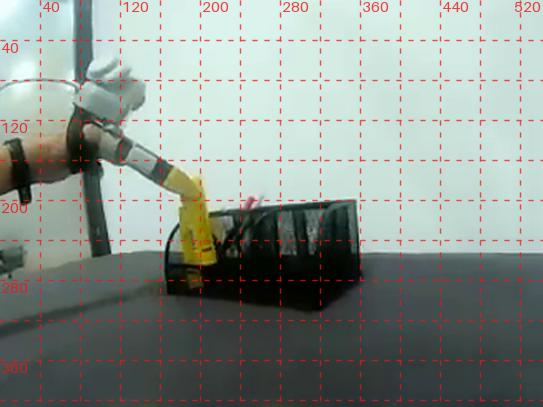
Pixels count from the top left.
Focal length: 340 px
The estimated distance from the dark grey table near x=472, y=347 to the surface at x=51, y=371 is 31.8 cm.
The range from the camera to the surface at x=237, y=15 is 68.5 cm.
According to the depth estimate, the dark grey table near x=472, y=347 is 19.4 cm from the camera.
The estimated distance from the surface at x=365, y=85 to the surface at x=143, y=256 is 64.4 cm.
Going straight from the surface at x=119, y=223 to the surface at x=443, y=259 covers 89.6 cm.
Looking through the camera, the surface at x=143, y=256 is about 79.3 cm away.
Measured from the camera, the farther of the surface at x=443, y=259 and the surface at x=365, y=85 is the surface at x=365, y=85.
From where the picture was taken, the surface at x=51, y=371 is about 19.3 cm away.
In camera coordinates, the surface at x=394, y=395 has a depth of 15.5 cm.
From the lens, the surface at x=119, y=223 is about 97.3 cm away.
